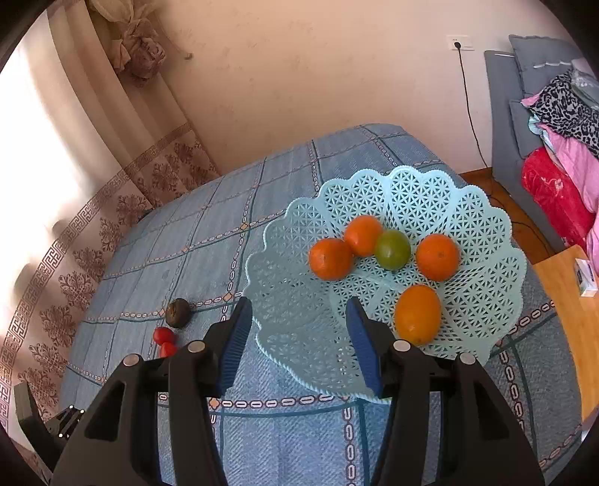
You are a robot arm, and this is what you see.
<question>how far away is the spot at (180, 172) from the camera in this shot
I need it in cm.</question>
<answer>102.8 centimetres</answer>
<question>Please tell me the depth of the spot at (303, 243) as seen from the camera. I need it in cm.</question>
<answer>22.5 centimetres</answer>
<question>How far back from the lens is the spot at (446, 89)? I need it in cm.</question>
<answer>80.6 centimetres</answer>
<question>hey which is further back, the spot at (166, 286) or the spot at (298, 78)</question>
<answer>the spot at (298, 78)</answer>
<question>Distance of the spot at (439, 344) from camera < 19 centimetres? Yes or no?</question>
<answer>yes</answer>
